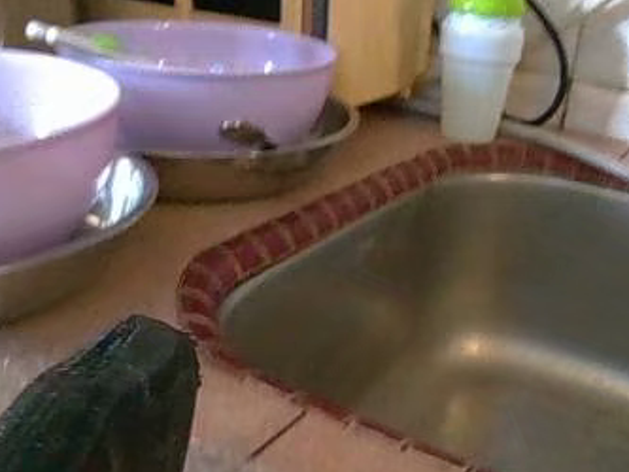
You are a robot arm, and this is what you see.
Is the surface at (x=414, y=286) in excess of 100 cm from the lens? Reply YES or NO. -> NO.
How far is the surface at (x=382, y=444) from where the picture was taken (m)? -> Approx. 0.212 m.
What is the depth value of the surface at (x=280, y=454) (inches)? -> Approx. 8.1 in.
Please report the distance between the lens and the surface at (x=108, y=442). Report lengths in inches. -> Approx. 2.8 in.
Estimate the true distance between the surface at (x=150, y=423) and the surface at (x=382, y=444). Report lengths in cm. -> Approx. 14.2 cm.
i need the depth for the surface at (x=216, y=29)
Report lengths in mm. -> Approx. 473 mm.
